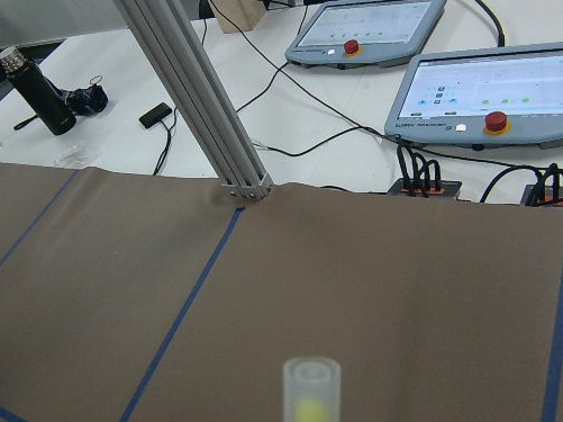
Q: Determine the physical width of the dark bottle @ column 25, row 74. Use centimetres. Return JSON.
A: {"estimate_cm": 6.9}
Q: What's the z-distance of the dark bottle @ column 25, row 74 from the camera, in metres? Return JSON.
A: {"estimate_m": 1.207}
